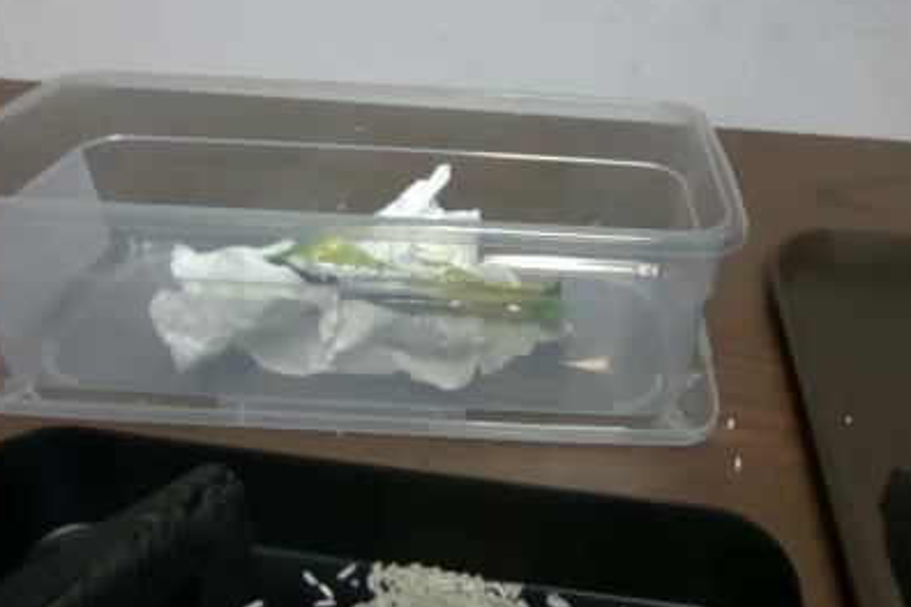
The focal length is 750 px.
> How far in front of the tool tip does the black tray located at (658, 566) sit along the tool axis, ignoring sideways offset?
around 105 mm
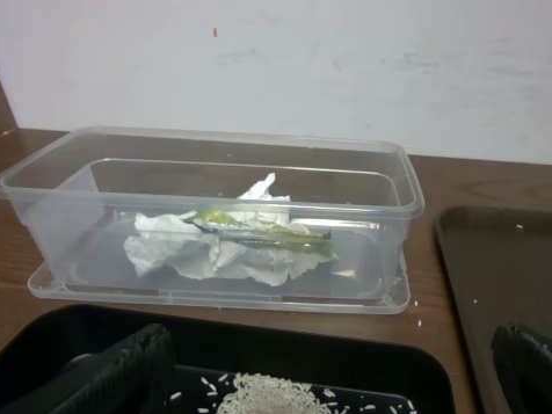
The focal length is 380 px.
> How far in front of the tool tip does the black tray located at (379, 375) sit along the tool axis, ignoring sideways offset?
around 105 mm
